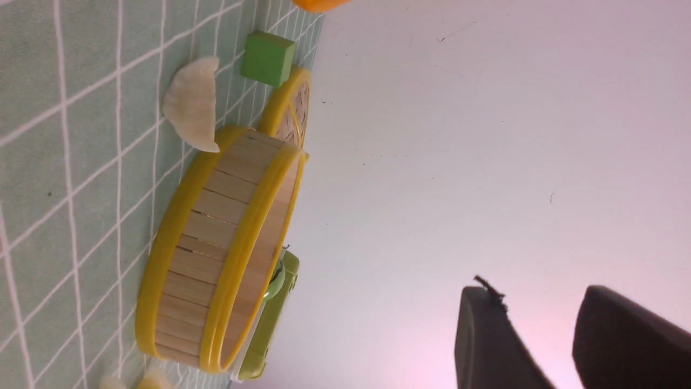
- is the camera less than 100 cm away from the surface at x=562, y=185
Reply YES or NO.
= YES
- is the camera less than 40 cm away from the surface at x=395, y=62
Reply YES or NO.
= NO
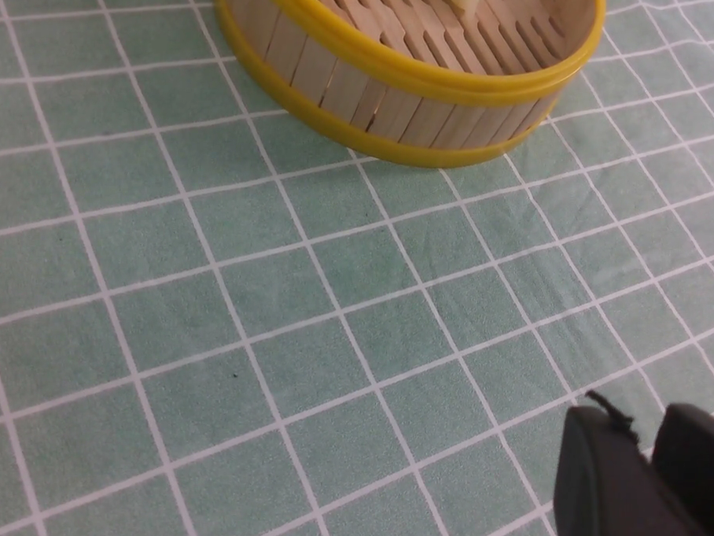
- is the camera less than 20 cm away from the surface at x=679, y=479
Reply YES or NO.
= YES
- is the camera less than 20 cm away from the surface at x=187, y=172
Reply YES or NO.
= NO
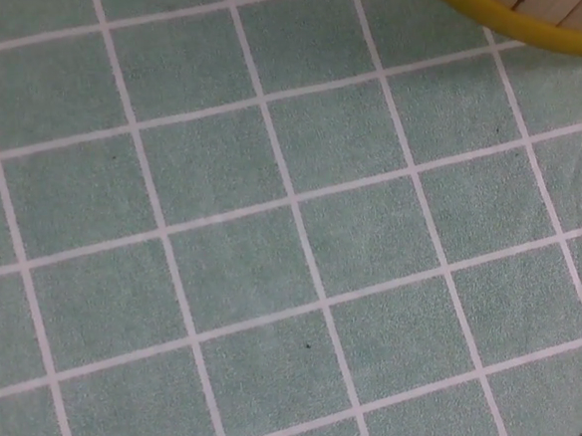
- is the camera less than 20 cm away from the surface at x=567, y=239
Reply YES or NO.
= NO
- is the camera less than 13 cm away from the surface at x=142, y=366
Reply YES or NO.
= NO
